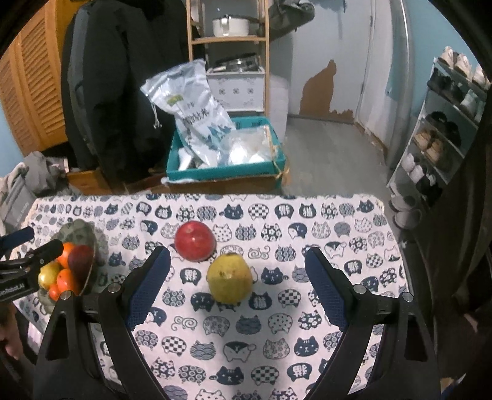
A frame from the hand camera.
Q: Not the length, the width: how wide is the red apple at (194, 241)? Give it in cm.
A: 6.9cm
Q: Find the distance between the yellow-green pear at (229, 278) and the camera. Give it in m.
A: 0.257m
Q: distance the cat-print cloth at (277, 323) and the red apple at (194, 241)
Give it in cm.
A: 19.1cm
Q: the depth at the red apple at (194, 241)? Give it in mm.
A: 297mm
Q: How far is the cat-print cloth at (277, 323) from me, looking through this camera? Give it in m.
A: 0.251m
